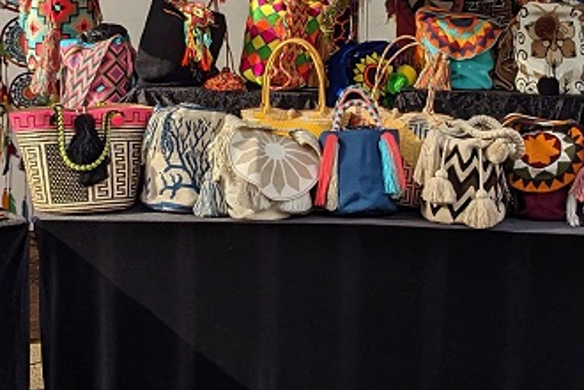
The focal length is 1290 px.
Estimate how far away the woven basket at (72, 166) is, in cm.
327.5
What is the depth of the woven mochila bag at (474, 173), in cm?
325.0
